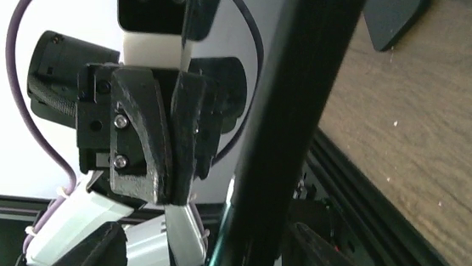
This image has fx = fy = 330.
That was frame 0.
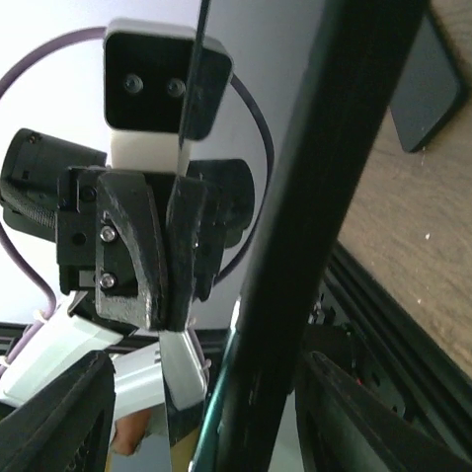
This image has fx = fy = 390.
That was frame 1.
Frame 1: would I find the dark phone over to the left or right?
Right.
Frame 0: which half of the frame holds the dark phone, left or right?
Right.
